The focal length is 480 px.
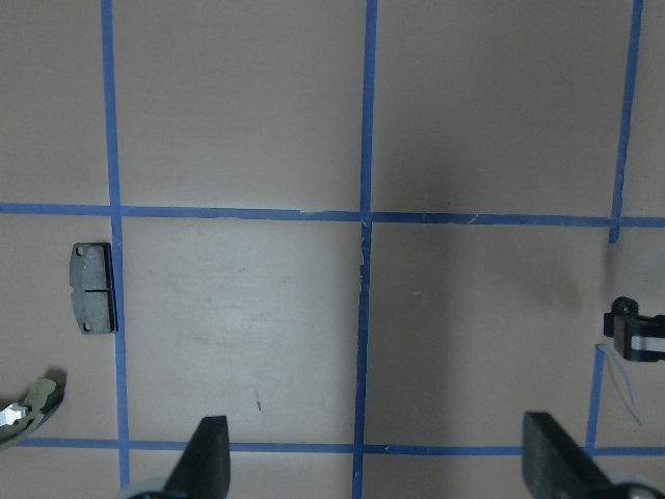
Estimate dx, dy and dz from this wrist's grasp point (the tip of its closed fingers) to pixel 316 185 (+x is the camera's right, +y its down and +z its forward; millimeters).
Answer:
(-30, -120, 298)

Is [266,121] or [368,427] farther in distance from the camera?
[368,427]

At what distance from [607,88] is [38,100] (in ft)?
1.732

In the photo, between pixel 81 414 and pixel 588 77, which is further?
pixel 81 414

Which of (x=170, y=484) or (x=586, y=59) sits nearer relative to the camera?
(x=170, y=484)

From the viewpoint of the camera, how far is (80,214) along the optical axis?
46.0cm

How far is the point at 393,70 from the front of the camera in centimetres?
44.4

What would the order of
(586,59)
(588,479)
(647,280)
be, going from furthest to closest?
(647,280), (586,59), (588,479)

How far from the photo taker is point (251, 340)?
480 mm

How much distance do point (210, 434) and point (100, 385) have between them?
41.5cm

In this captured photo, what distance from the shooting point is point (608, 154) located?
1.499 feet

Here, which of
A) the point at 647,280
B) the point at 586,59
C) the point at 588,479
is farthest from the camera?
the point at 647,280

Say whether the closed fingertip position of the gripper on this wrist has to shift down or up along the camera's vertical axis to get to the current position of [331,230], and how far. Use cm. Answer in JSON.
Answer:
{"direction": "up", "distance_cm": 7.8}

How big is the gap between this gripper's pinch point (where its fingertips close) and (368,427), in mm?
357

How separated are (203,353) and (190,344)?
0.051ft

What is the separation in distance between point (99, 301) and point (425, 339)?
0.320 metres

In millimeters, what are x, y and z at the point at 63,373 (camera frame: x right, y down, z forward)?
(-272, 123, 483)

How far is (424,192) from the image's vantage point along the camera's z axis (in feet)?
1.511

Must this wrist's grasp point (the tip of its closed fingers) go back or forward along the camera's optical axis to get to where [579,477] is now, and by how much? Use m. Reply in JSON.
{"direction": "back", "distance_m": 0.050}

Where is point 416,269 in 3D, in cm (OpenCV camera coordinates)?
(7.9, 1.8, 47.1)

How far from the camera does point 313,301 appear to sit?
1.558ft

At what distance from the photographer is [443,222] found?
1.525 ft

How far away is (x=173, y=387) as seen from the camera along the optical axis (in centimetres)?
48.6

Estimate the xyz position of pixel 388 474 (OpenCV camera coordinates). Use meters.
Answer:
(0.055, 0.233, 0.502)

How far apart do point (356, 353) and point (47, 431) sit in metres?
0.327

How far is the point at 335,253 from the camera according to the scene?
18.42 inches

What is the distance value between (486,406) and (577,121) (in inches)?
11.56
